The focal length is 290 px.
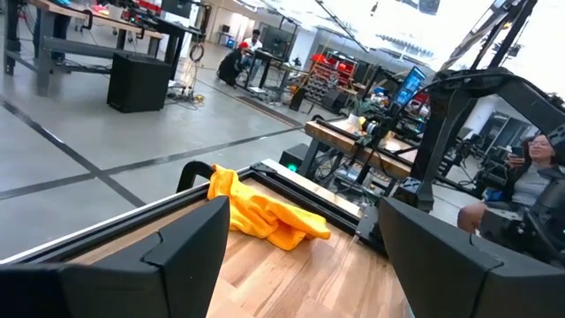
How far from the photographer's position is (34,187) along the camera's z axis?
1618 mm

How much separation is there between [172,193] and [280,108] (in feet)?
12.352

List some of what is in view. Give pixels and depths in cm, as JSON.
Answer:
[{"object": "orange towel", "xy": [263, 212], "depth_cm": 54.8}]

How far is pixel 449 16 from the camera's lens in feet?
13.734

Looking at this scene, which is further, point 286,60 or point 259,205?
point 286,60

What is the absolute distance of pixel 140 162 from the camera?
227.7 centimetres

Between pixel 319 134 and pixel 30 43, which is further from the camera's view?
pixel 30 43

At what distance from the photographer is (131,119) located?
2959 millimetres

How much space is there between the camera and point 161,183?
6.955 feet

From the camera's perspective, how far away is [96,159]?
2.093m

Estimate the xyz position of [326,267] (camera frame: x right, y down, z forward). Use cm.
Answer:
(7.9, 19.9, 53.5)

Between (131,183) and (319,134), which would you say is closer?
(319,134)

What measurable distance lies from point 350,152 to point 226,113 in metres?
3.053

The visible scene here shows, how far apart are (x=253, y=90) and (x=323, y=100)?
134.8cm

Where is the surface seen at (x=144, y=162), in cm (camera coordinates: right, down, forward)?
(-112.9, 1.4, 229.9)

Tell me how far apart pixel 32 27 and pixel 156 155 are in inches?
66.54

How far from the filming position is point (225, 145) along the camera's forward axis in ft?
10.586

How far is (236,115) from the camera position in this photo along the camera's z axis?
174.49 inches
